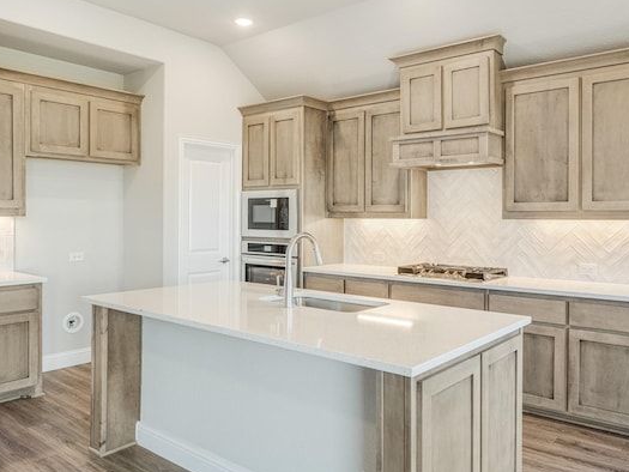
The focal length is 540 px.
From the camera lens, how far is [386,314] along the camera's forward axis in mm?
2549

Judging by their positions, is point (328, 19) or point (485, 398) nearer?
point (485, 398)

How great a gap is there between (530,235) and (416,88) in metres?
1.49

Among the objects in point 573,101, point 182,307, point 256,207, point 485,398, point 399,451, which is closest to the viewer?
point 399,451

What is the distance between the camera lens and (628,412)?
333cm

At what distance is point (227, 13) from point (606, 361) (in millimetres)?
3901

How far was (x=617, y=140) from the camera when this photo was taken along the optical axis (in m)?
3.60

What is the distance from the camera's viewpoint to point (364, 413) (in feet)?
7.07

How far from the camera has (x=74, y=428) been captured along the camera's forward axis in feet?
11.6

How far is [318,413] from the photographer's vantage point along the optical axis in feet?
7.66

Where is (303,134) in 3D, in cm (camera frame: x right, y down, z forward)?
(-10, -95, 508)

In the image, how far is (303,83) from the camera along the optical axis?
5401 mm

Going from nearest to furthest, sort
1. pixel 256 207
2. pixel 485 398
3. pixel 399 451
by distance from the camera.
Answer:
pixel 399 451 → pixel 485 398 → pixel 256 207

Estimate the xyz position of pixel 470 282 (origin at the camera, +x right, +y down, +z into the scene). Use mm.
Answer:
(1150, 341, 3970)

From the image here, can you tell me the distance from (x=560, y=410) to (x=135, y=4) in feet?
14.5

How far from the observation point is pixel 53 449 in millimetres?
3209

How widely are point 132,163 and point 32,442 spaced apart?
2.72 m

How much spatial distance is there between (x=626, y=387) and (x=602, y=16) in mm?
2425

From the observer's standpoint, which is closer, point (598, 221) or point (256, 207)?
point (598, 221)

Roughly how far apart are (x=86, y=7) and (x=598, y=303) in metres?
4.40

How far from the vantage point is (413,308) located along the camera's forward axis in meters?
2.70

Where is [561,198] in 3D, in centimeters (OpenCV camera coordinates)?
(177, -27, 384)

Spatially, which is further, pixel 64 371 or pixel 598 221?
pixel 64 371
